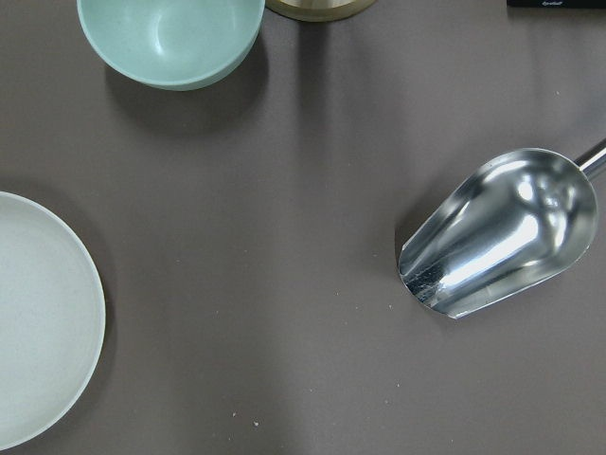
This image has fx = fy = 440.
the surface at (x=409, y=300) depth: 14.1 inches
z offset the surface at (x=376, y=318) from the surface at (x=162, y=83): 1.9 inches
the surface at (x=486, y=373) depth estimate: 14.0 inches
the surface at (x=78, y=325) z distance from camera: 13.9 inches
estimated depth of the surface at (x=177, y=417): 13.9 inches
